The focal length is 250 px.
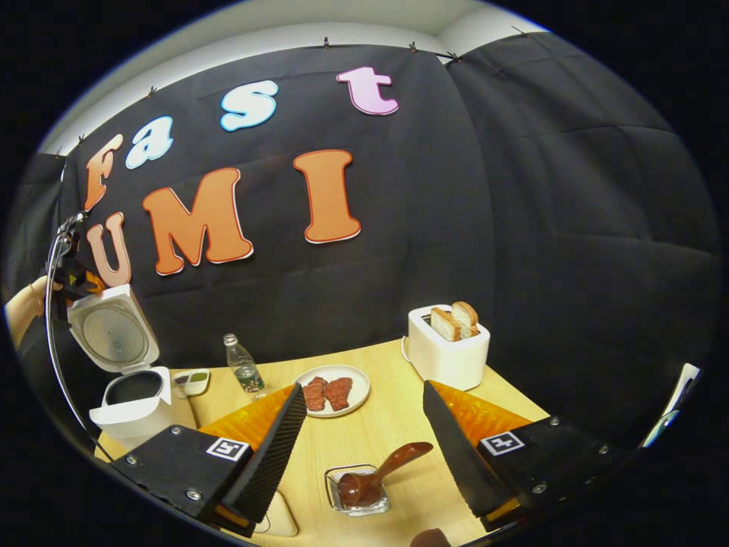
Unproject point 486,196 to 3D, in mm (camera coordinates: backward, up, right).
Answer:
(-734, 307, 427)

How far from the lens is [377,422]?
0.404 meters

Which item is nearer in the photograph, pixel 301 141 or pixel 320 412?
pixel 320 412

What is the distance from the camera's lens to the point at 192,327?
620mm

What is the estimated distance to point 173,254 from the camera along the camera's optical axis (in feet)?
1.847

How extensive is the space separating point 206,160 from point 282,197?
0.956ft

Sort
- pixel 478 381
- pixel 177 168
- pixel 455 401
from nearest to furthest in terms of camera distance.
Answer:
pixel 455 401
pixel 478 381
pixel 177 168

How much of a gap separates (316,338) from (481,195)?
76.7 centimetres

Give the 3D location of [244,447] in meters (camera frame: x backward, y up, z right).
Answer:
(-0.058, -0.073, -0.044)

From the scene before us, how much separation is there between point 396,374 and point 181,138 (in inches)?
40.03

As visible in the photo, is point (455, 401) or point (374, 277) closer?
point (455, 401)

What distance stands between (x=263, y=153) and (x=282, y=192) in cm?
15.2

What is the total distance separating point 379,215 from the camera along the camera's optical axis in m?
0.675

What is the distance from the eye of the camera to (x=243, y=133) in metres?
0.535

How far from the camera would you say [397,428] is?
1.237 feet

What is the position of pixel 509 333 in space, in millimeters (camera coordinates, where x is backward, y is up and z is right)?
(-743, -245, 526)

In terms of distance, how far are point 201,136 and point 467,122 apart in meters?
0.905

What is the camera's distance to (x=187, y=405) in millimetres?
393

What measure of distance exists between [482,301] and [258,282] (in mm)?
764

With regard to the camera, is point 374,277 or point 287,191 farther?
point 374,277

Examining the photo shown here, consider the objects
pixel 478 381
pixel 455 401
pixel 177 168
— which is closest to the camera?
pixel 455 401

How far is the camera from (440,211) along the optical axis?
2.335 feet

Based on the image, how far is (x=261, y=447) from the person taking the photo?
0.065 meters
